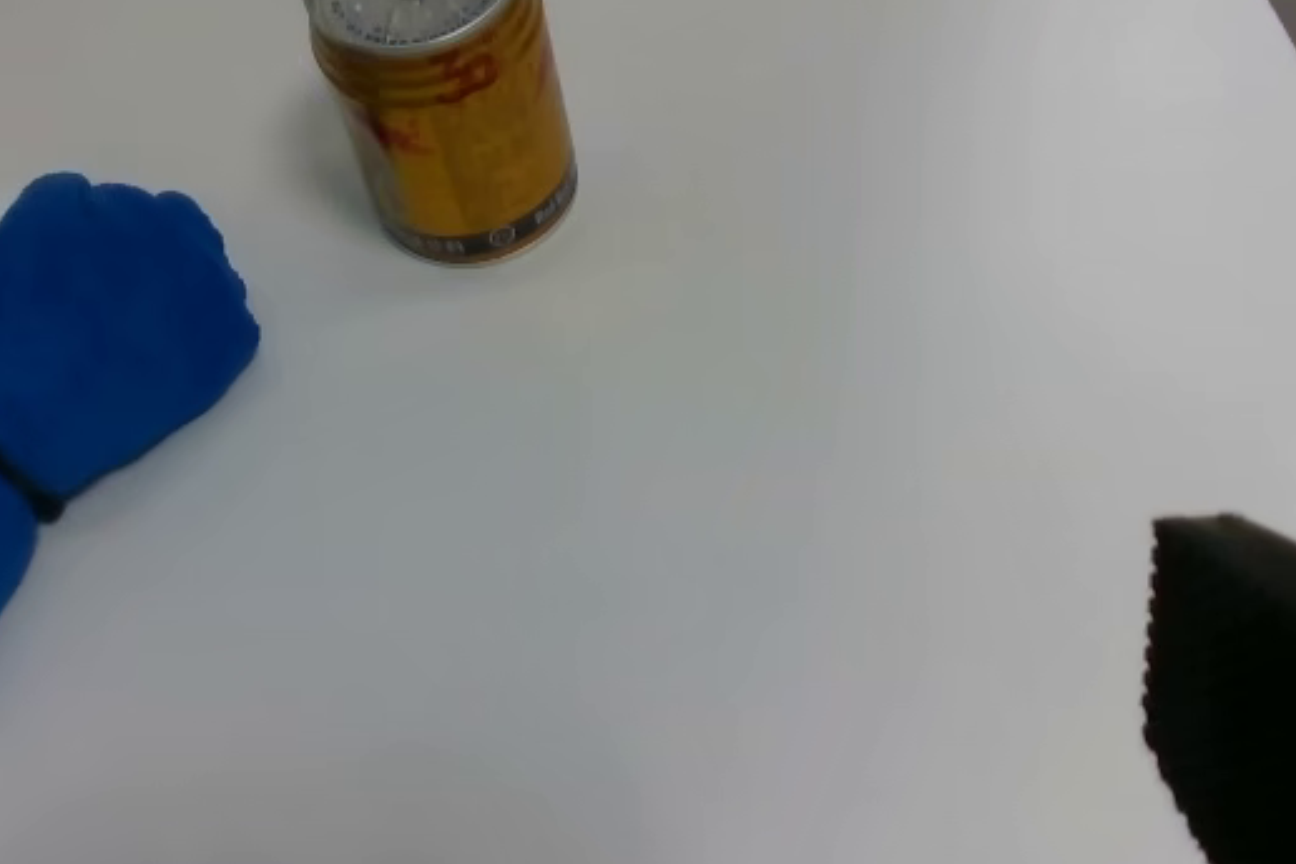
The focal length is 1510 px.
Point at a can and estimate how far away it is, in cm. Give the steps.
Pixel: (443, 84)
Endpoints: (351, 115), (549, 36)
Span in pixels = sqrt((549 - 351)**2 + (115 - 36)**2) = 213 px
Actual span ~ 6.0 cm
Depth = focal length * actual span / span in pixels = 1510 * 6.0 / 213 = 42.5 cm
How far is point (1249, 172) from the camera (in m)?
0.469
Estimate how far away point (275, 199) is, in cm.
49.9
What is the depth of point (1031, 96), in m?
0.497
